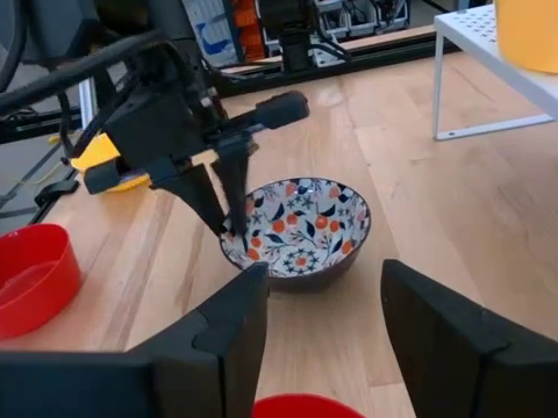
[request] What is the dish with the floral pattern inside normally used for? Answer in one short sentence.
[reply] It is normally used for holding or serving food.
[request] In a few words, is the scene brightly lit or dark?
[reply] Brightly lit
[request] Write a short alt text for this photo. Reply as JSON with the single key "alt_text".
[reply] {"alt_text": "A black robot gripper reaches into a patterned bowl on a wooden table, seen from between the jaws of another gripper."}
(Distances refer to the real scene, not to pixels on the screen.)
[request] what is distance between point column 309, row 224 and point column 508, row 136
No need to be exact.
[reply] about 27cm
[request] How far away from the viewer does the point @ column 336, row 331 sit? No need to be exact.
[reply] about 28cm
